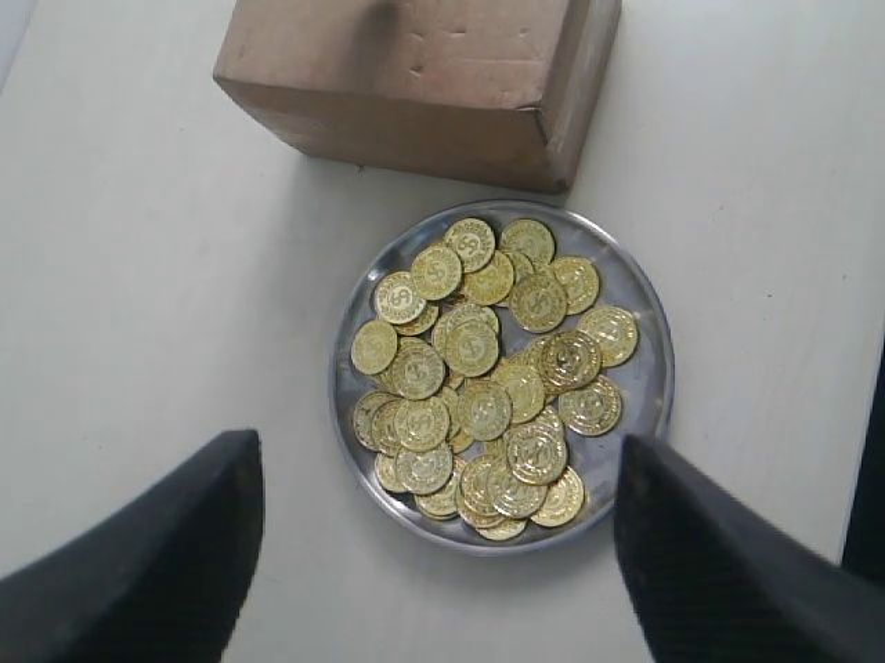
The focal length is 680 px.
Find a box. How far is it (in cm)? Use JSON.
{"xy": [474, 90], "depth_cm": 32.3}
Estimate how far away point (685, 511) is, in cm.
9.2
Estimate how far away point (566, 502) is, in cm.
36.3
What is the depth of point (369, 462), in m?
0.402
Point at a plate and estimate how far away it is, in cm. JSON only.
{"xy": [643, 380], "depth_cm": 36.8}
